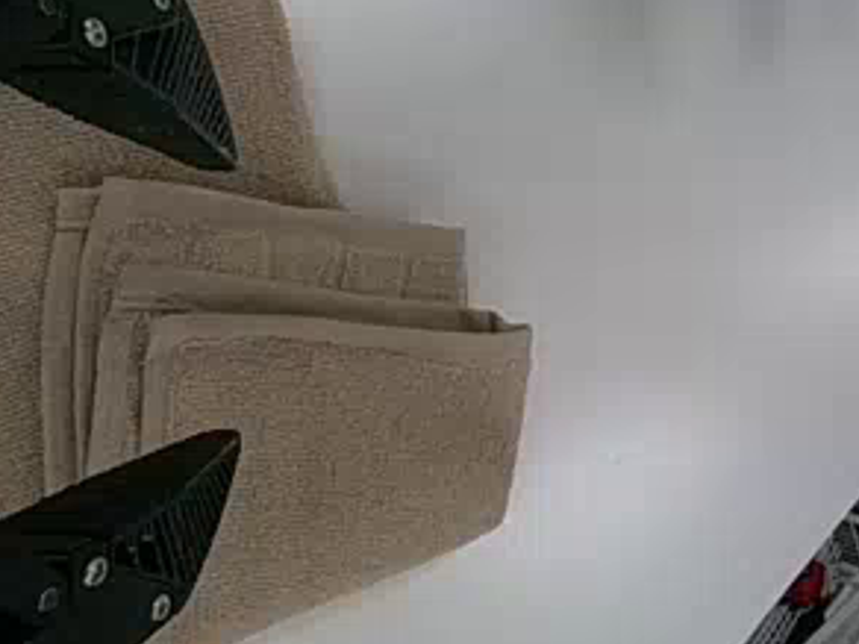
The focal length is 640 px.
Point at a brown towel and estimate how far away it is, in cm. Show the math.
Pixel: (375, 410)
Edges: (335, 322), (335, 595)
Size in the image = 595 - 322 = 273 px
True size ~ 11.8 cm
Depth = focal length * true size / size in the image = 640 * 11.8 / 273 = 27.7 cm
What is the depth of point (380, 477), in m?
0.275
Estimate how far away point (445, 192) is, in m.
0.318
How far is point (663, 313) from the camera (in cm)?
39.7
